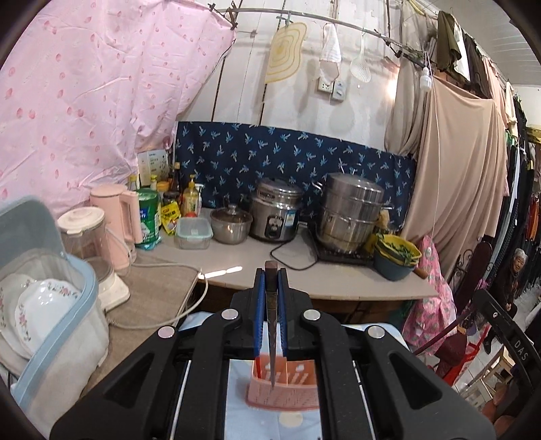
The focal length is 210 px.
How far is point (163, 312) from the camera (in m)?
0.427
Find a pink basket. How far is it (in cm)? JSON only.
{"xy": [293, 391], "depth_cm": 25.8}
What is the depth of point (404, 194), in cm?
105.1
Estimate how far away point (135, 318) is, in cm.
38.0
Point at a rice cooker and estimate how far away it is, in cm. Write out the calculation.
Pixel: (277, 200)
Endpoints: (251, 206), (298, 214)
Apparent size = sqrt((298 - 251)^2 + (214 - 206)^2) = 48 px
Real size: about 21.6 cm
Distance = focal length * real size / apparent size = 210 * 21.6 / 48 = 94.5 cm
